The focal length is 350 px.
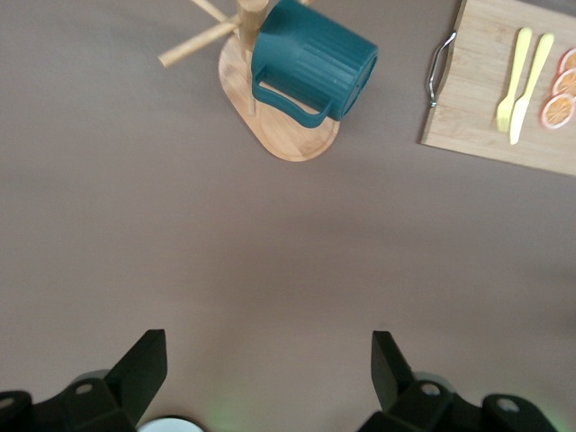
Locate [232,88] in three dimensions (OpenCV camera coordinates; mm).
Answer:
(-88, -199, 528)

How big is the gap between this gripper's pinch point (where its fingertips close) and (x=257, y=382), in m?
0.61

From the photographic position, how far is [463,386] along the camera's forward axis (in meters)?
0.78

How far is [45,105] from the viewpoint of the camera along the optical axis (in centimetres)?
51.0

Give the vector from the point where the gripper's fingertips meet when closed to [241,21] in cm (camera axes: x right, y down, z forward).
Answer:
(-3.1, -22.9, 12.7)

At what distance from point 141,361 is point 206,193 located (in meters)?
0.47

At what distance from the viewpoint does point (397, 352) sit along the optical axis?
12.9cm

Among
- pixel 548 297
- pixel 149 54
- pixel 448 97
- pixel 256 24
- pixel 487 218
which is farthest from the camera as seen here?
pixel 548 297

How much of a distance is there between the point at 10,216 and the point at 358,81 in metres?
0.57

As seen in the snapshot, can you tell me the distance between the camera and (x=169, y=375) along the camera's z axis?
673 millimetres

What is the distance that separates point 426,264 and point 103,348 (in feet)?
2.06

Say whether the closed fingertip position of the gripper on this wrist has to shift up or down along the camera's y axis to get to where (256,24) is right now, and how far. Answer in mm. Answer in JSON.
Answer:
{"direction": "up", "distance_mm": 228}

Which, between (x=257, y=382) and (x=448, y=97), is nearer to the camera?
(x=448, y=97)

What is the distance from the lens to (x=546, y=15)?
55.1 centimetres

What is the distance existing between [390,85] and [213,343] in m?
0.56

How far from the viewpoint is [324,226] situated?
2.047 feet

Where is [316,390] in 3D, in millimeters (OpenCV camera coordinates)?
(54, 358, 729)

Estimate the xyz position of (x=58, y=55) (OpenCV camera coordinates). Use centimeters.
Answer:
(-33.2, -23.5, 49.5)

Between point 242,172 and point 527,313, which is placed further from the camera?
point 527,313

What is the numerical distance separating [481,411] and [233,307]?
0.58 meters

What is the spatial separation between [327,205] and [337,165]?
0.237ft

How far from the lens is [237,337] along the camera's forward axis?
668mm

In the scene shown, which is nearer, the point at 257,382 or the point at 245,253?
the point at 245,253

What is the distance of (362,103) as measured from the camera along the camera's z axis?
570 millimetres

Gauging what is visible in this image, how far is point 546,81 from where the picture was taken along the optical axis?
22.89 inches

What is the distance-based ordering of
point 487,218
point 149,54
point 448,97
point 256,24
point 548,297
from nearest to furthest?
point 256,24 → point 149,54 → point 448,97 → point 487,218 → point 548,297

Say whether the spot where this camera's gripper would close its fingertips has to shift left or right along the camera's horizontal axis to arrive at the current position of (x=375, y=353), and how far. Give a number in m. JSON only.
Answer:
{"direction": "right", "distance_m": 0.045}
